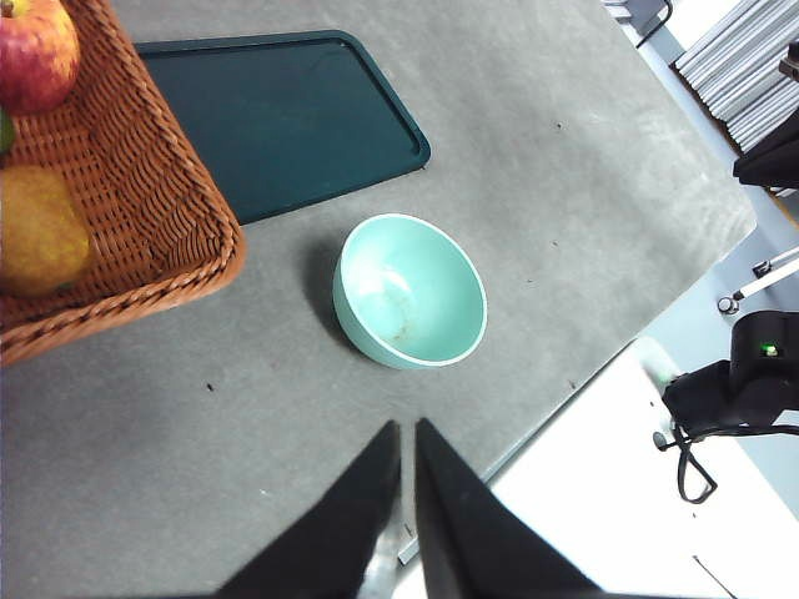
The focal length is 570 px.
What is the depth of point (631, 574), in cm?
45.9
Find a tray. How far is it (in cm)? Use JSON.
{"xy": [281, 119], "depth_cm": 48.1}
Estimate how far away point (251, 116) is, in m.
0.466
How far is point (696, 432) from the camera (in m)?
0.550
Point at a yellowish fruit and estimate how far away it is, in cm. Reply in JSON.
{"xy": [40, 231], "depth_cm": 29.0}
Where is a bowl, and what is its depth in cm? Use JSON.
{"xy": [410, 291], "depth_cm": 47.2}
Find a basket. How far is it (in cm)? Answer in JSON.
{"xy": [150, 200], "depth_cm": 35.8}
